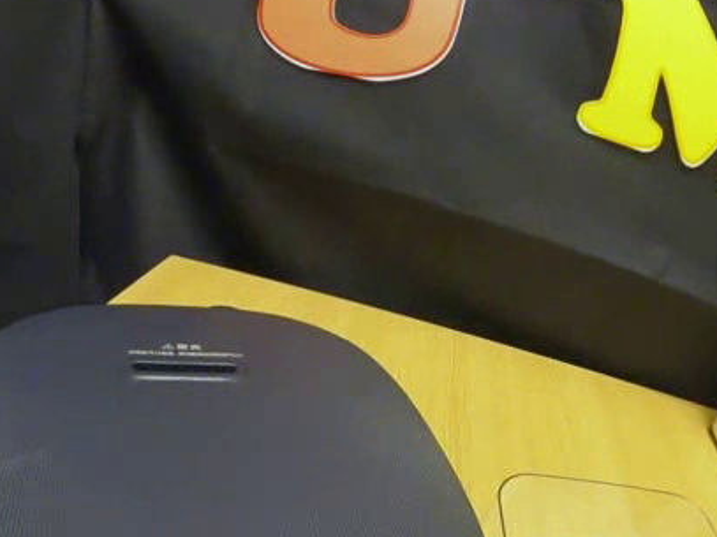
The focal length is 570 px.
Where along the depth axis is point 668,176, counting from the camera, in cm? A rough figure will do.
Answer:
59 centimetres
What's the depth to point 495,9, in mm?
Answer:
610 millimetres
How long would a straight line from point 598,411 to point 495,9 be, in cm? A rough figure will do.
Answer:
57 centimetres
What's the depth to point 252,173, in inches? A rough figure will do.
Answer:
29 inches
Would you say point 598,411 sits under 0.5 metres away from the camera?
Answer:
Nope
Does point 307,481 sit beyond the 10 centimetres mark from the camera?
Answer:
Yep
